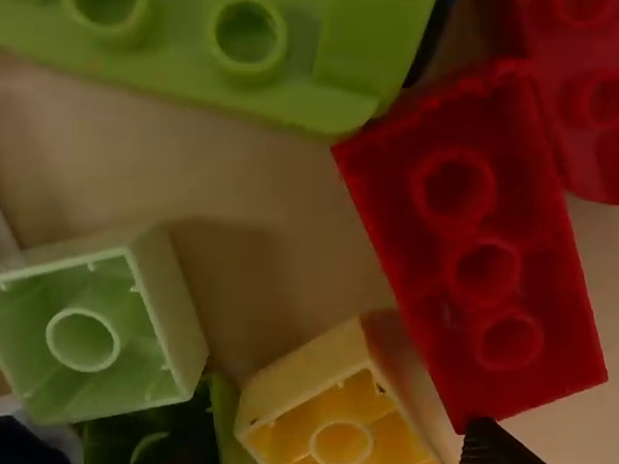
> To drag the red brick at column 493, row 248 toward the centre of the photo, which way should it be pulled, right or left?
Left
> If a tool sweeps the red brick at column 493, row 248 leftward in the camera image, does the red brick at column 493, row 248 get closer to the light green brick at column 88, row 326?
Yes
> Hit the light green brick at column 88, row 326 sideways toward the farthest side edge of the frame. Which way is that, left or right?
Right
